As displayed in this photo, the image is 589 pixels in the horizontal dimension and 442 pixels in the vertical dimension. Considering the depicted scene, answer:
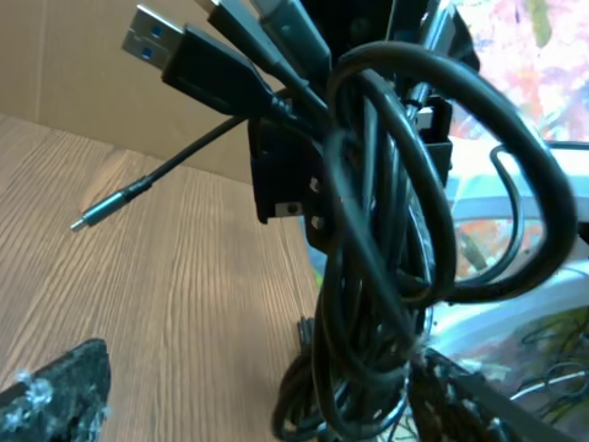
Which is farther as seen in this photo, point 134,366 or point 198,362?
point 198,362

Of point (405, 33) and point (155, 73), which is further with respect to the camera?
point (155, 73)

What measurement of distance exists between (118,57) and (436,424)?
807 millimetres

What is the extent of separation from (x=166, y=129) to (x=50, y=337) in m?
0.495

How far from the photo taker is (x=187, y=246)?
0.663 meters

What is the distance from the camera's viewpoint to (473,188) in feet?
0.997

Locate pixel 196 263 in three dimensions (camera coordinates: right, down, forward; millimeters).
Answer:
(-159, 69, 641)

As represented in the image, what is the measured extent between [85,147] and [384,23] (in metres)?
0.760

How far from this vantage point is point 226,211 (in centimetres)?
79.2

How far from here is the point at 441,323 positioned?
0.400 meters

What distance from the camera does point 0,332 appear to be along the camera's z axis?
0.418 meters

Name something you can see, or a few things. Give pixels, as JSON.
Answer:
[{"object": "flat plug", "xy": [144, 30]}]

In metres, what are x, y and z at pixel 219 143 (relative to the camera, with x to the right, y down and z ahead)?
(-0.163, -0.168, 0.852)

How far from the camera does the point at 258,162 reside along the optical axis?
20.3cm

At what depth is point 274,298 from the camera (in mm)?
651

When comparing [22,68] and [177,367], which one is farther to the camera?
[22,68]

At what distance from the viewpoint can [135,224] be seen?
2.143 ft

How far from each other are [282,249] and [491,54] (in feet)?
1.876
